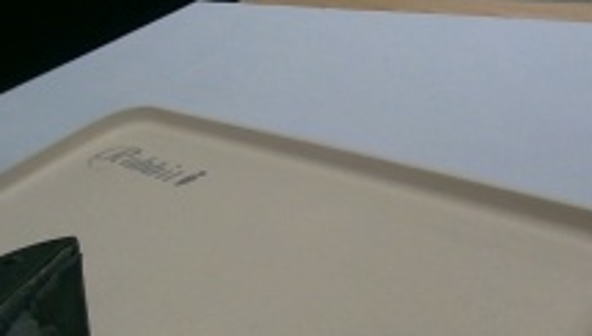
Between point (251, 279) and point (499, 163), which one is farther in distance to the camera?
point (499, 163)

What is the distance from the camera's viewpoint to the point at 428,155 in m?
0.33

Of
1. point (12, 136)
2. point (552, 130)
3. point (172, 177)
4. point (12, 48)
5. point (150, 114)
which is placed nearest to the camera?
point (552, 130)

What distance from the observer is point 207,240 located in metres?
0.30

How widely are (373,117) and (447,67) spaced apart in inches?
3.21

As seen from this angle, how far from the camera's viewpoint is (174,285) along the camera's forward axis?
0.909 feet

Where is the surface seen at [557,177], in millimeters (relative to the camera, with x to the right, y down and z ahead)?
(128, 5, 289)

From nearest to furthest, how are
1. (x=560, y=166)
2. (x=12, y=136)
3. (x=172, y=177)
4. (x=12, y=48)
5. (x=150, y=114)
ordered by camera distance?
(x=560, y=166) → (x=172, y=177) → (x=150, y=114) → (x=12, y=136) → (x=12, y=48)

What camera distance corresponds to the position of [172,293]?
0.27 metres

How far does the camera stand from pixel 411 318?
227 mm

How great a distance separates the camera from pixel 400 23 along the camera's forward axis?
0.53 metres

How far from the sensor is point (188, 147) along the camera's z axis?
0.40 metres

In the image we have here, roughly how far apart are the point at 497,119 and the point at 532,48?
0.345ft

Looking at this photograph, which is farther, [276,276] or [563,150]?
[563,150]

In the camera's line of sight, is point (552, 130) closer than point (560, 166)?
No

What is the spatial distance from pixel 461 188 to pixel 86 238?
201 millimetres

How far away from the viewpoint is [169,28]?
25.51 inches

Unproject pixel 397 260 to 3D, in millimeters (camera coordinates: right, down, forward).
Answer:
(45, 41, 258)

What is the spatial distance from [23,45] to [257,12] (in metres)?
0.58

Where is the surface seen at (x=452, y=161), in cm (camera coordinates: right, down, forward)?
(8.5, -0.3, 32.2)

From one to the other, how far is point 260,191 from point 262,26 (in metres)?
0.30

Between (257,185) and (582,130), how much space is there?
0.18 m

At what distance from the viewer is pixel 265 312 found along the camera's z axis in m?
0.25
